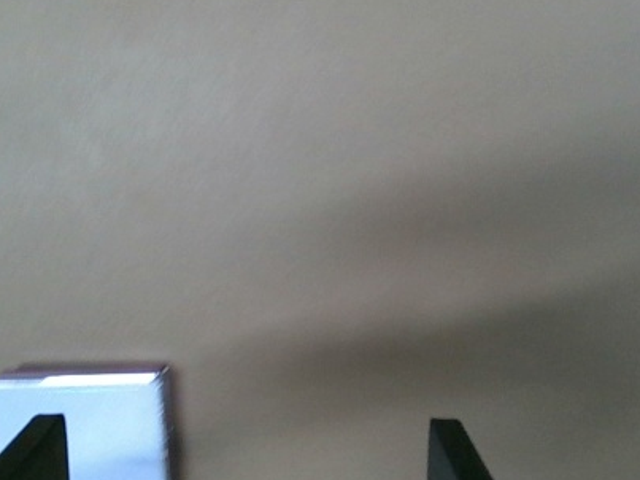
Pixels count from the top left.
Prompt: Estimate how far from the lens the spot at pixel (234, 310) is.
(A) 13 cm (B) 6 cm (C) 27 cm
Response: C

Prompt: How far away from the viewer does the spot at pixel (288, 181) sit?
(A) 26 cm (B) 5 cm (C) 12 cm (D) 56 cm
Response: A

Prompt: I need to know if the spot at pixel (399, 375) is closer than 70 cm to the camera.
(A) No (B) Yes
Response: B

Prompt: What's the distance from my viewpoint to the spot at pixel (73, 72)?
(A) 25 cm (B) 17 cm
Response: A

Prompt: please estimate depth for the spot at pixel (299, 226)
(A) 6 cm (B) 13 cm (C) 52 cm (D) 26 cm
Response: D

Prompt: Check: the spot at pixel (278, 8) nearer than 60 cm to camera?
(A) No (B) Yes
Response: B

